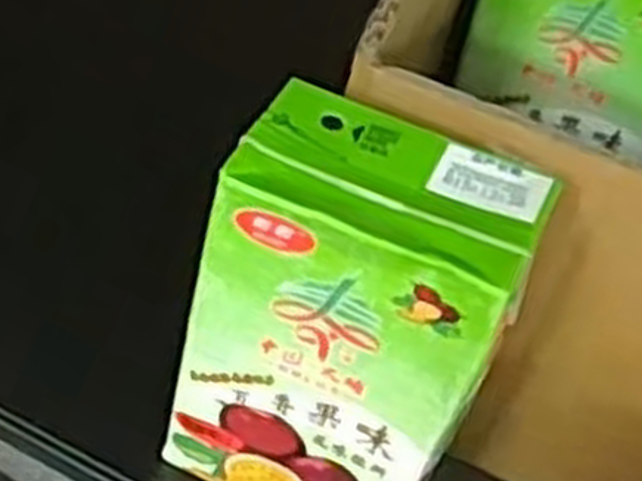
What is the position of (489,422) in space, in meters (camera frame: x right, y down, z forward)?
(0.043, 0.049, 0.329)

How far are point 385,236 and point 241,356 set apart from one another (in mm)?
56

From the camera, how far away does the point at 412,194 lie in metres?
0.259

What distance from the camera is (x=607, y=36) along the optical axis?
0.367 m

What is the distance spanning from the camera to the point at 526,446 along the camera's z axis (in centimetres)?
33.0

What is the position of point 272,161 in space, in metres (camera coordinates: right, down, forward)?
(-0.011, -0.017, 0.254)

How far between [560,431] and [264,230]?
0.112 metres

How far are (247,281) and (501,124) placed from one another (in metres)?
0.067

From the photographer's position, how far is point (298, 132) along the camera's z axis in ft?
0.860

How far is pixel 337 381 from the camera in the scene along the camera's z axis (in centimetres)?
27.6

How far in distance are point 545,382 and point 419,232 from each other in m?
0.084

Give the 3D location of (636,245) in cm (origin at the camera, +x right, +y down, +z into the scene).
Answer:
(6.7, 0.1, 27.7)

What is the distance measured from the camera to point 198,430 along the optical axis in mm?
301

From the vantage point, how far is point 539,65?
38.2 cm

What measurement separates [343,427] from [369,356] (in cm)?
2.4

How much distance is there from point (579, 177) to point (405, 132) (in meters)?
0.040

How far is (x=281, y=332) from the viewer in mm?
272

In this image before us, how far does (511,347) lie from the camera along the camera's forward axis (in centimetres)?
31.1
